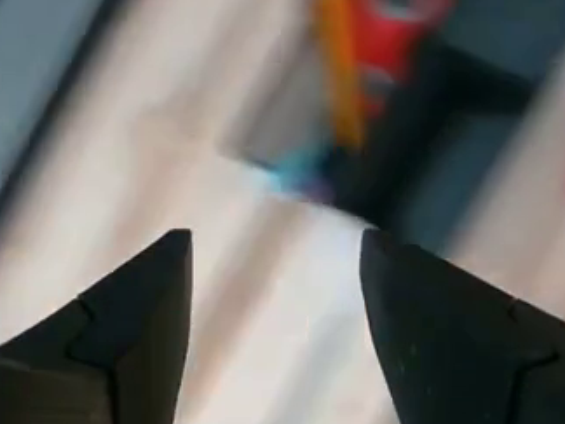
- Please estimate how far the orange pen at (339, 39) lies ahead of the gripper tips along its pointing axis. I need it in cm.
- 17.1 cm
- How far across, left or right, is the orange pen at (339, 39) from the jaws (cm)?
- 4.1 cm right
